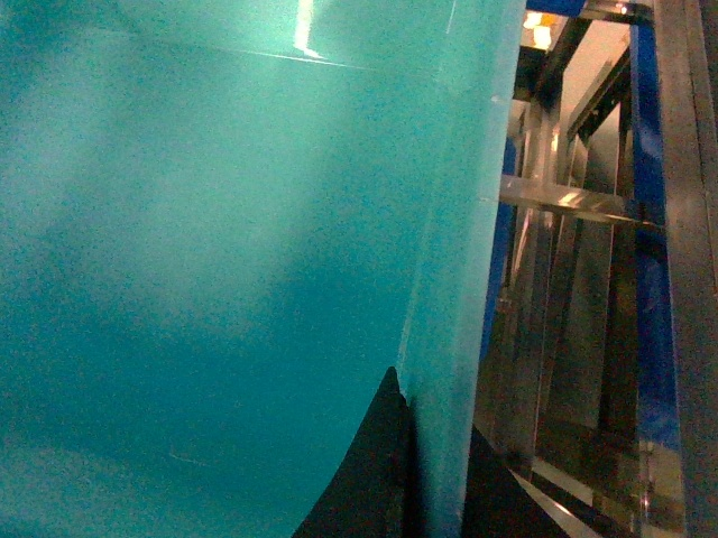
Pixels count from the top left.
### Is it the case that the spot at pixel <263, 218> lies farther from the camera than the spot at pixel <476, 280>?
yes

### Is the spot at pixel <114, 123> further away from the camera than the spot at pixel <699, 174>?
no

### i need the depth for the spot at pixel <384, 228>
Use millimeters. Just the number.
180

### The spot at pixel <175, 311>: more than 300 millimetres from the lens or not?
no

